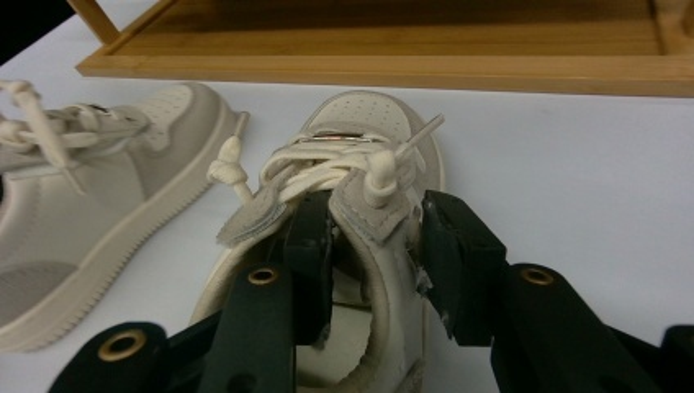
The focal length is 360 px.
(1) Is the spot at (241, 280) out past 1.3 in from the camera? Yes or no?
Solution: yes
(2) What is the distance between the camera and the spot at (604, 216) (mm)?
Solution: 144 mm
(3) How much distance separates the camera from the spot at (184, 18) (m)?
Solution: 0.355 m
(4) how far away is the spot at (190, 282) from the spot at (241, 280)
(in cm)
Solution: 11.8 cm
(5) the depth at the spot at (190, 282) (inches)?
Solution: 6.7 in
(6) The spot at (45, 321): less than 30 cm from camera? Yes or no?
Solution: yes
